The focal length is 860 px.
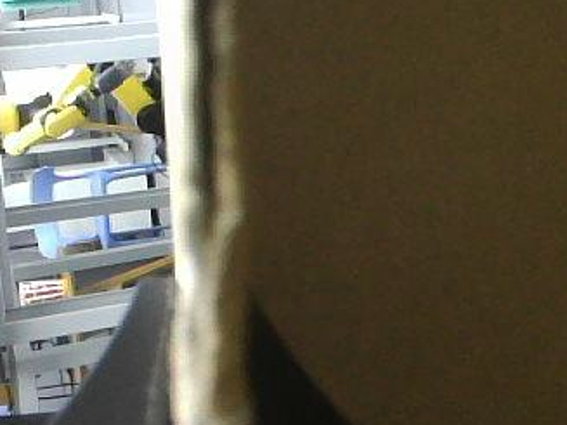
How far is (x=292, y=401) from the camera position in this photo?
87 millimetres

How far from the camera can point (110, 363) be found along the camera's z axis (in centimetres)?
9.2

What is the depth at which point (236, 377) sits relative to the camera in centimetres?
9.1

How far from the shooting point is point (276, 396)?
88 millimetres

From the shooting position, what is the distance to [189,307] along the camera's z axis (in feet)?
0.344

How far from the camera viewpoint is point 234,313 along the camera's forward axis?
0.105 metres
